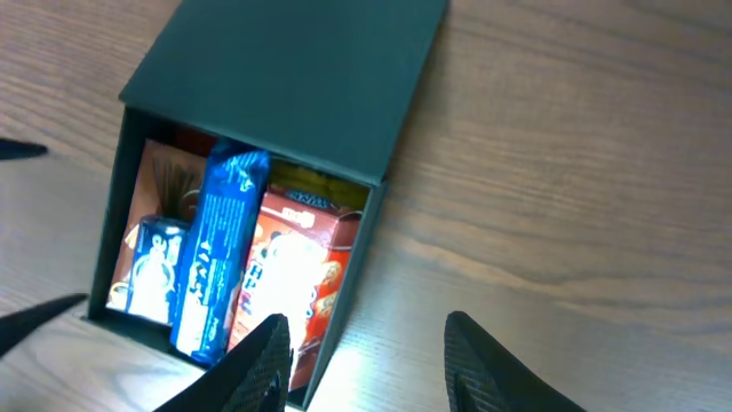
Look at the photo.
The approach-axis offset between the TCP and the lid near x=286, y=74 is 213 millimeters.
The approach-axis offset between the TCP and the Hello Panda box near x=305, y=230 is 156 millimeters.
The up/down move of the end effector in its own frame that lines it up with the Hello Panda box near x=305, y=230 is 53 millimeters down.
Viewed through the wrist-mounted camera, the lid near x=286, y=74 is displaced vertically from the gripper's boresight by 45 millimeters up.
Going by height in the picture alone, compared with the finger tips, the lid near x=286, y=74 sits higher.
